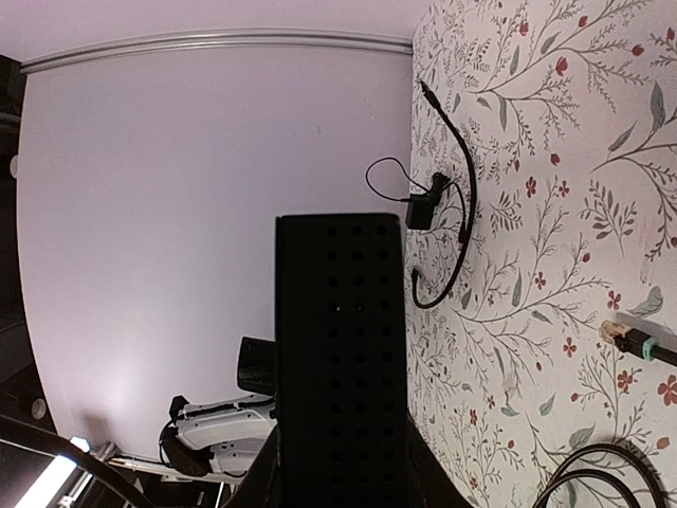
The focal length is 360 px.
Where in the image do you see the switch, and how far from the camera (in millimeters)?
(339,350), 71 millimeters

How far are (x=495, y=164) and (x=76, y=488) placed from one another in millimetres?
1029

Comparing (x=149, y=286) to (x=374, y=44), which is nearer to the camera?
(x=374, y=44)

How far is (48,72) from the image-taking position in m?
0.591

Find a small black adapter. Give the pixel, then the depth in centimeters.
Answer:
[420,212], 52.6 centimeters

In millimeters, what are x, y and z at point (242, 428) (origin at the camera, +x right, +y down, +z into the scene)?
(-136, 245, 450)

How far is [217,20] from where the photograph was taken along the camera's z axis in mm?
575

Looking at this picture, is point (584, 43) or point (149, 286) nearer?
point (584, 43)

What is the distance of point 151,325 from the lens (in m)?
0.720

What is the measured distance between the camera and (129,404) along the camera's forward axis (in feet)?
2.452

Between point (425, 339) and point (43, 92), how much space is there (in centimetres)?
98.6

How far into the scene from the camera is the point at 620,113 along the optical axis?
165mm

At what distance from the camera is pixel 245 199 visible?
69.8cm

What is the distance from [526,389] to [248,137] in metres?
0.638

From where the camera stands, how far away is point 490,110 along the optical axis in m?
0.341

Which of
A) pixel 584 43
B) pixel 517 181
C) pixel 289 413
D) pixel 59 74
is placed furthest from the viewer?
pixel 59 74

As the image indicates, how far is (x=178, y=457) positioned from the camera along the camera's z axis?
46.0 cm

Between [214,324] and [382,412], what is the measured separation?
28.73 inches

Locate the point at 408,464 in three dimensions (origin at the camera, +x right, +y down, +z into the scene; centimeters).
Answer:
(1.6, 4.8, 7.2)
